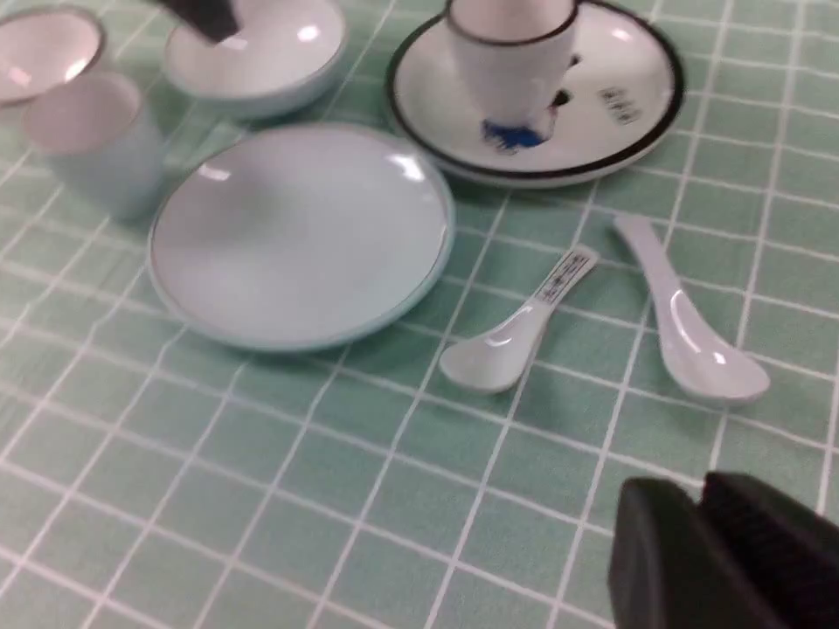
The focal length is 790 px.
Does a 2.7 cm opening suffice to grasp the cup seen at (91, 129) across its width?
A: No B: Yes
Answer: A
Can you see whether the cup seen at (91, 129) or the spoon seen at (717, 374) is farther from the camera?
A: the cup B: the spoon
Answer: A
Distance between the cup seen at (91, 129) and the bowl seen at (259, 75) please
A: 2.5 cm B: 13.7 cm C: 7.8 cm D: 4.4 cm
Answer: B
